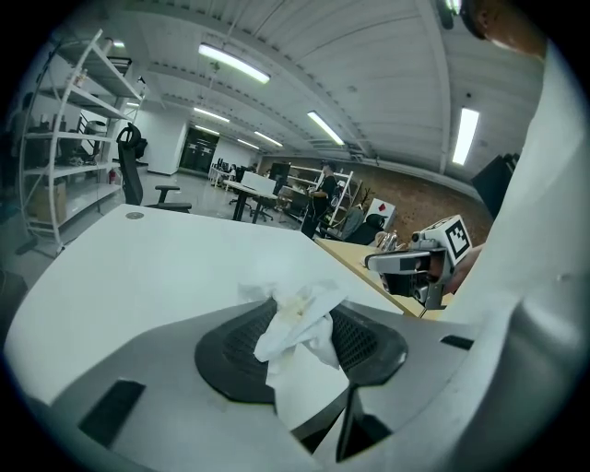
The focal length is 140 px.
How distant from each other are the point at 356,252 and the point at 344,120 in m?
3.032

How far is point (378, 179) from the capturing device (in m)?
3.464

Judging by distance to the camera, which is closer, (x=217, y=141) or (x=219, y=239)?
(x=219, y=239)

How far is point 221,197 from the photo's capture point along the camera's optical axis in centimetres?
397.9

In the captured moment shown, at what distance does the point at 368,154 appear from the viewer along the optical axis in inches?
129.67

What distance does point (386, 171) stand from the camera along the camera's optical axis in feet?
10.821

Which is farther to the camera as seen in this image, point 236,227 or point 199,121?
point 199,121

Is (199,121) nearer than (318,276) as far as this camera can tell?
No

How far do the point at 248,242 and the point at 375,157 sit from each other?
4485 mm

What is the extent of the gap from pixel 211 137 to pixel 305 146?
4160 mm

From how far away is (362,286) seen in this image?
0.415m

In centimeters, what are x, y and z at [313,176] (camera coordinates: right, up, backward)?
(53.2, 202.8, -460.7)

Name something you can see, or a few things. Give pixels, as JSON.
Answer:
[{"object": "crumpled tissue", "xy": [298, 320]}]

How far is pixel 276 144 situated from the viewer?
4967mm

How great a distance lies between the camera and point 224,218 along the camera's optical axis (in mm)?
2613

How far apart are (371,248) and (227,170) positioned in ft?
20.186

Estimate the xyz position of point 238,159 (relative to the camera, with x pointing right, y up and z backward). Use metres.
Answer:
(-2.595, 3.262, -5.269)

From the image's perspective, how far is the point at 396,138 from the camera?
227.9 cm
